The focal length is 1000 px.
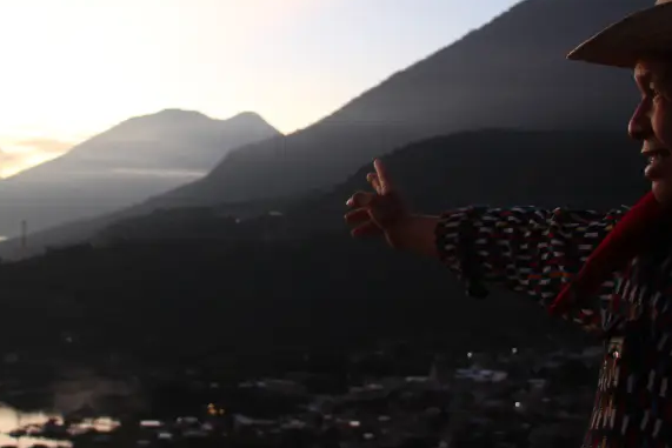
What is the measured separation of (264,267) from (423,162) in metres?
15.2

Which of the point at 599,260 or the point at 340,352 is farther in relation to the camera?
the point at 340,352

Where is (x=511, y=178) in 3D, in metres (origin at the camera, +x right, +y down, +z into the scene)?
(12.85, -3.48, 76.63)

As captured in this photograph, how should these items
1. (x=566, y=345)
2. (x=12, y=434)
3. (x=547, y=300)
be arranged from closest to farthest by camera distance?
(x=547, y=300) → (x=12, y=434) → (x=566, y=345)

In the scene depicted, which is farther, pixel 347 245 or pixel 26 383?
pixel 347 245

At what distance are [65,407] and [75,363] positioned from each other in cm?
1018

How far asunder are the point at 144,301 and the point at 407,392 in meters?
23.3

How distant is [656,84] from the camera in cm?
101

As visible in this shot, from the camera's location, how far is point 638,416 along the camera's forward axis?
3.28 feet

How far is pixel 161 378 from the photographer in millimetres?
62566

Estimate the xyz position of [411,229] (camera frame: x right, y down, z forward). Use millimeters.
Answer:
(91, 6, 1269)

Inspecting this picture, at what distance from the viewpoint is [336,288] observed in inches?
2821

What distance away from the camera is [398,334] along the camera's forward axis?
6741 centimetres

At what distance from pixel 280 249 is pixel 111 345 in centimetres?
1443

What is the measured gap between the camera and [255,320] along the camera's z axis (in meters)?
70.9

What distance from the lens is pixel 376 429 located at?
50.6 m

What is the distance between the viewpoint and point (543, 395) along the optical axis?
52899mm

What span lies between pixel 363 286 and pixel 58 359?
21800mm

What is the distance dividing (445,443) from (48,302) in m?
35.0

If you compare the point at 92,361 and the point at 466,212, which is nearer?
the point at 466,212

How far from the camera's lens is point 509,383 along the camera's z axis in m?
55.7

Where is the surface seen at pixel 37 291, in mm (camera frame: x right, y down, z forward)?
(-21647, 4957, 71366)

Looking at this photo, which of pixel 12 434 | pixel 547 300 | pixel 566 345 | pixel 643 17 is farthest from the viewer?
pixel 566 345
